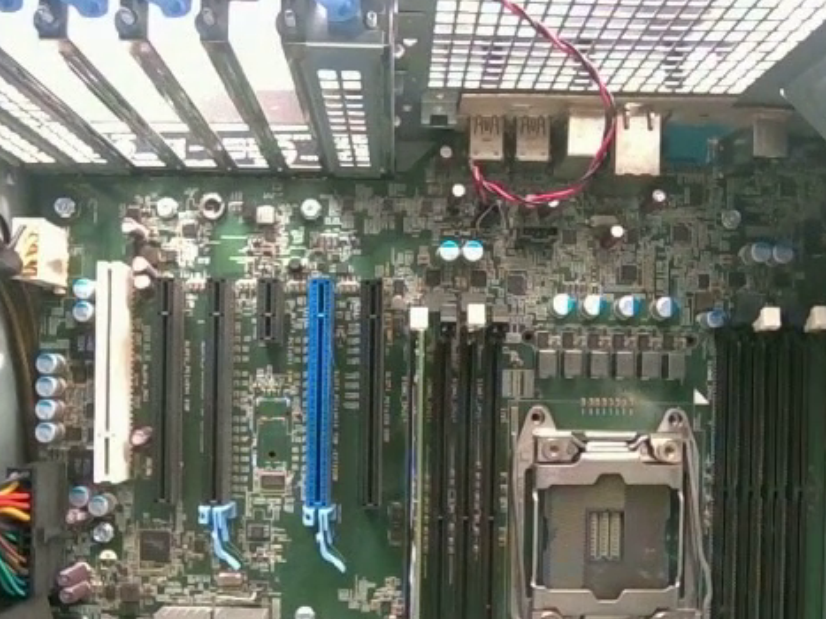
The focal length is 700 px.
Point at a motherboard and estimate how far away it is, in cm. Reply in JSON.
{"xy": [275, 428], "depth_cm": 28.2}
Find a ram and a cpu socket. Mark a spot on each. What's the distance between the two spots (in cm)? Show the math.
Ram: pixel (418, 480), depth ≈ 27.3 cm
Cpu socket: pixel (605, 524), depth ≈ 28.0 cm
Gap across the image ≈ 7.8 cm
Depth gap = 28.0 - 27.3 = 0.7 cm
Distance = √(gap across the image² + depth gap²) = √(7.8² + 0.7²) = 7.8 cm
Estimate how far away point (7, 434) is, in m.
0.271
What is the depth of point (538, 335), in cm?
28.1
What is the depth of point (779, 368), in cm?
27.9
